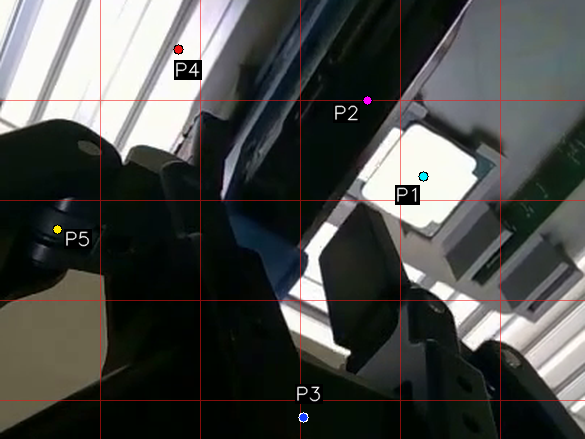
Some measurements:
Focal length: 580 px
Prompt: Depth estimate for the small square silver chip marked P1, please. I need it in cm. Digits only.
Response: 26.4

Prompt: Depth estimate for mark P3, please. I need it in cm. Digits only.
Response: 7.3

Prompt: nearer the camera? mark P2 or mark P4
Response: mark P2

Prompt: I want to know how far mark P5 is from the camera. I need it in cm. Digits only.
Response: 9.5

